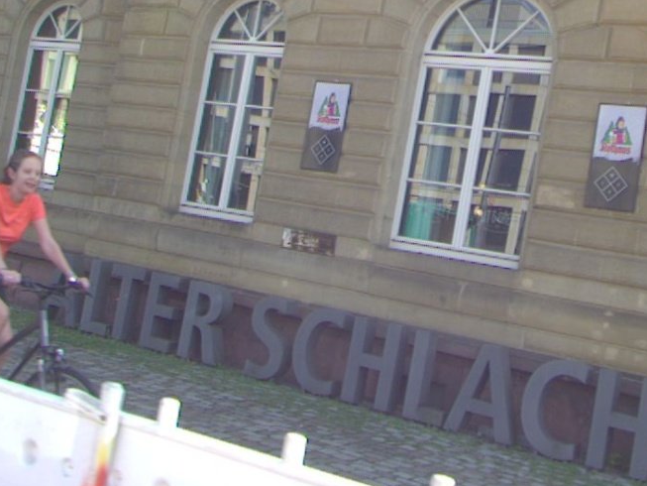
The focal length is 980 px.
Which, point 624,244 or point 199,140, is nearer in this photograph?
point 624,244

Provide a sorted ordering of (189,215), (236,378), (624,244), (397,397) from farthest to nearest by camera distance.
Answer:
1. (189,215)
2. (236,378)
3. (397,397)
4. (624,244)

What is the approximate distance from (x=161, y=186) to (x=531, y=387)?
5680 millimetres

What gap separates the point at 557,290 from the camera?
31.2 feet

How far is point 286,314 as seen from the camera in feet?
35.0

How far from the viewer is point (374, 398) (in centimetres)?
1039

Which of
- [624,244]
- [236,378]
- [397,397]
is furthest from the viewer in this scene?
[236,378]

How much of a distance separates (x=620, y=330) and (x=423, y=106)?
3471 mm

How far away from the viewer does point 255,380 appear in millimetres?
10676

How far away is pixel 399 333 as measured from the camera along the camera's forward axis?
983cm

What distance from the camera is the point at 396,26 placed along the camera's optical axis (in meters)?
10.9

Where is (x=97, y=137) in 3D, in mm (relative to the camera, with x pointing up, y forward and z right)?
(1427, 13961, -3121)

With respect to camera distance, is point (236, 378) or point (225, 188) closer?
point (236, 378)

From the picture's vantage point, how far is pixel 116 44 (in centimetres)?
1403

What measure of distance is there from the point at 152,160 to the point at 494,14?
15.8 feet

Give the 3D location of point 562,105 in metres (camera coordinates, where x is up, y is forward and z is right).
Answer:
(1.33, 9.63, 2.40)

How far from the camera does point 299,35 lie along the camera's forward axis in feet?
37.9

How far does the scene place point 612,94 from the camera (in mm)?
9391

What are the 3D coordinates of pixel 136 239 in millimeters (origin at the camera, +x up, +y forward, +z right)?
(50, 12647, -2350)

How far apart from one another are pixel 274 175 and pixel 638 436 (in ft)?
17.1

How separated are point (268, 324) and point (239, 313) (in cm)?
90

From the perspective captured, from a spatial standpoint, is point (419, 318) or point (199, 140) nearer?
point (419, 318)

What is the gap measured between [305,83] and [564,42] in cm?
320
